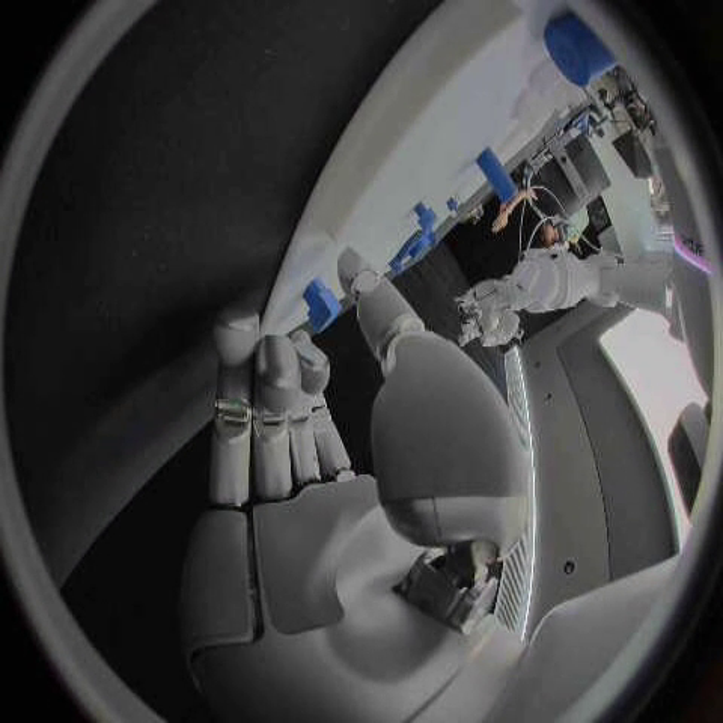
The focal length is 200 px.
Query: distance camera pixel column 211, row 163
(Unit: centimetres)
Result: 3.1 centimetres
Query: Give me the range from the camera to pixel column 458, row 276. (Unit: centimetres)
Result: 220.1 centimetres
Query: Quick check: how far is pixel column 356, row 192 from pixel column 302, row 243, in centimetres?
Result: 3.0 centimetres
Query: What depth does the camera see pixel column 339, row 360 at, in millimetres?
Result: 726 millimetres
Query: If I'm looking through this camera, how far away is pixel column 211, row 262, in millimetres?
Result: 55 millimetres
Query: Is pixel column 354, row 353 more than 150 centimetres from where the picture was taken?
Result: no
